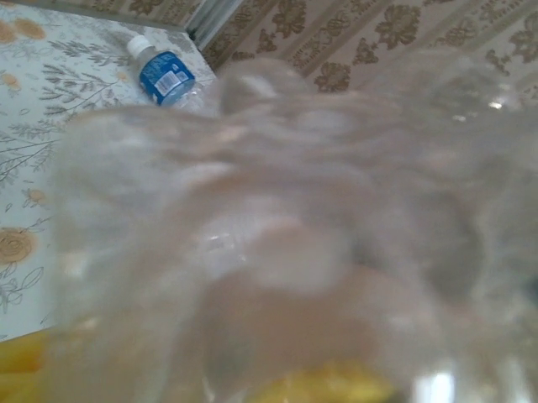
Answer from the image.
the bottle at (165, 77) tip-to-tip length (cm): 9.8
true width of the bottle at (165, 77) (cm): 5.8
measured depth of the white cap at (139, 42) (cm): 43.3
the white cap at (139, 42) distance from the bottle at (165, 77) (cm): 6.6
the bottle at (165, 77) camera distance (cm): 42.2
